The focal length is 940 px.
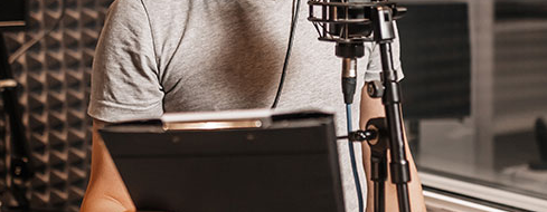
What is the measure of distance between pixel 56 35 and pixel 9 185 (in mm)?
559

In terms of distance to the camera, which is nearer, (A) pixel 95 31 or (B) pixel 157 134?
(B) pixel 157 134

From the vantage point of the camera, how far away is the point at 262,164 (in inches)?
37.3

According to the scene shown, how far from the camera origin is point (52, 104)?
3.38 m

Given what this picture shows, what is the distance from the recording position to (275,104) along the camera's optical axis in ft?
4.47

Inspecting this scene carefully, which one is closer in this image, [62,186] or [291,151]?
[291,151]

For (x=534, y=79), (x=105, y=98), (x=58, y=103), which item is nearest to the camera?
(x=105, y=98)

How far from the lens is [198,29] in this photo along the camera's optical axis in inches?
54.6

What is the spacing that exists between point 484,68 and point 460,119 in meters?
0.17

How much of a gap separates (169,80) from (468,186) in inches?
55.2

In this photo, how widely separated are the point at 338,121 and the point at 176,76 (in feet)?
0.92

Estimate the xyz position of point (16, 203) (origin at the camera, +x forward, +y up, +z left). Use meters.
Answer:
(3.34, -0.35, 0.91)

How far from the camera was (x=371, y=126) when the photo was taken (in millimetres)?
1092

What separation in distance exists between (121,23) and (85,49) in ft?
7.00

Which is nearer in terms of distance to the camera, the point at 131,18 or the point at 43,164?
the point at 131,18

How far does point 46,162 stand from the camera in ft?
11.2

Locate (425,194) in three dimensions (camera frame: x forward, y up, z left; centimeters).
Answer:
(262, -25, -42)

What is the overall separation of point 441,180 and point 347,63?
1.60m

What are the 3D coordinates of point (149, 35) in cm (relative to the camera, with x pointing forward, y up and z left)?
(134, 10, 18)

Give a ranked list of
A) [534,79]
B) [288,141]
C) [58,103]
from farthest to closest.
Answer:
1. [58,103]
2. [534,79]
3. [288,141]

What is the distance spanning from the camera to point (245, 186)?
0.97 m

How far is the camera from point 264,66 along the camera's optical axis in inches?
55.4

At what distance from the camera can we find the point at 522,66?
2.42 meters
